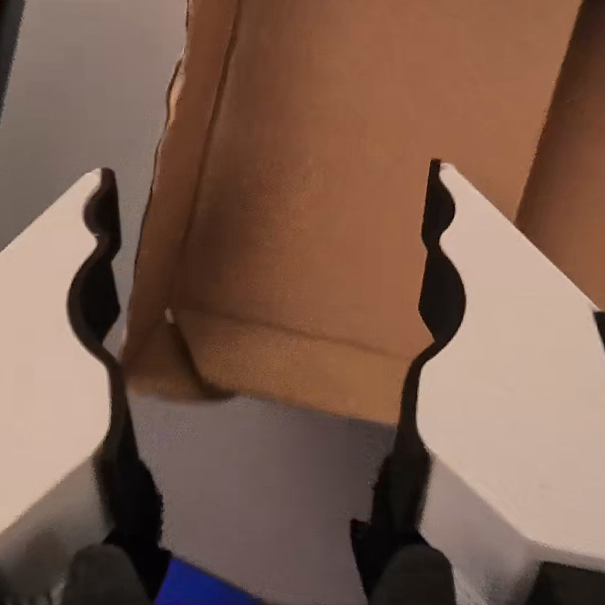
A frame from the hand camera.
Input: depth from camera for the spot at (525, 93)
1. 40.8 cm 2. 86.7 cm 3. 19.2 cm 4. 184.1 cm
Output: 3. 19.2 cm
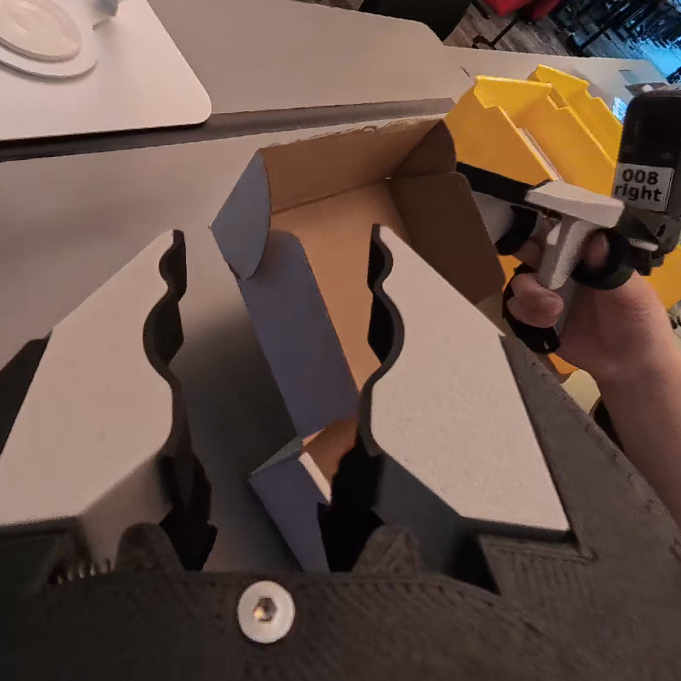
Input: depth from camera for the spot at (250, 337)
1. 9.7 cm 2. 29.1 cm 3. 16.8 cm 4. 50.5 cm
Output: 2. 29.1 cm
